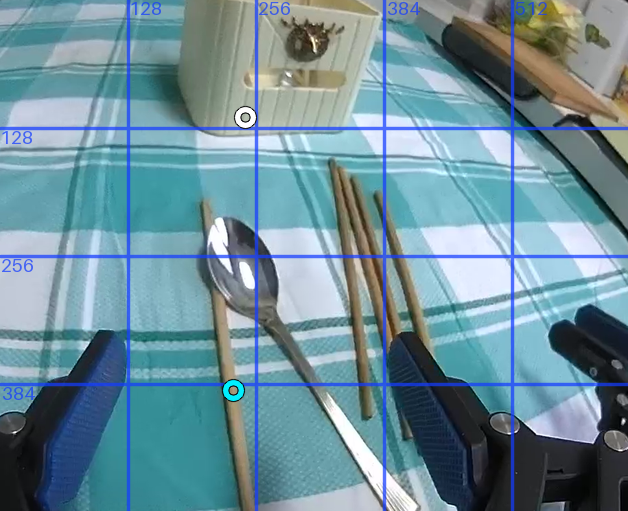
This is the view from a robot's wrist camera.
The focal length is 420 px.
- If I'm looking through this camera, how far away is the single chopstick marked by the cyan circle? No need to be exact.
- Roughly 20 cm
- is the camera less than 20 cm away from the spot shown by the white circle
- No
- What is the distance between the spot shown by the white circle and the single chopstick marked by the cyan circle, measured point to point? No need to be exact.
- Roughly 24 cm
